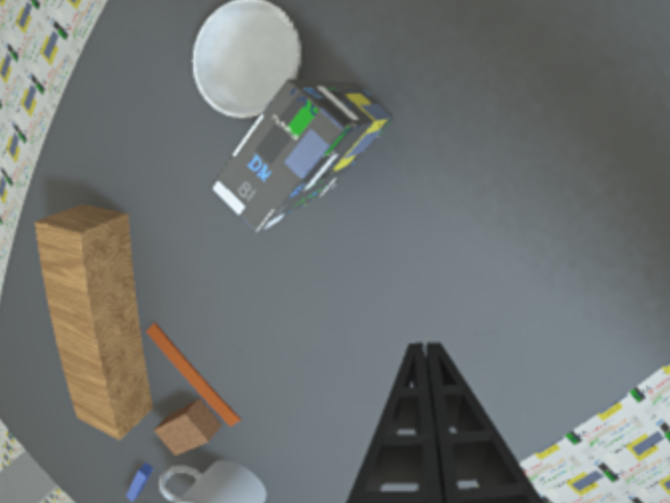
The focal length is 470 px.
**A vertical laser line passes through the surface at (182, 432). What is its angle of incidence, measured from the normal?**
1°

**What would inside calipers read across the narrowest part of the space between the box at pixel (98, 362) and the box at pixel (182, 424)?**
2 cm

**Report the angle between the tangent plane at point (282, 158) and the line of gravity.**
90°

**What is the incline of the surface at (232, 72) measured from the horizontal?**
0°

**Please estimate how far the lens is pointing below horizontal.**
63°

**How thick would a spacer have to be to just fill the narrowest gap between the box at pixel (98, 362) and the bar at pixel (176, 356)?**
1 cm

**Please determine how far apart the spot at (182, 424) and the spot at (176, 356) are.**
8 cm

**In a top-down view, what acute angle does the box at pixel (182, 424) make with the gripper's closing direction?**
35°

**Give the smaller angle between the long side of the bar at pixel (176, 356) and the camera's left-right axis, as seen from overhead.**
47°

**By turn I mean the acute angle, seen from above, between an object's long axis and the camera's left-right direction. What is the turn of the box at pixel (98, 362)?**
85°

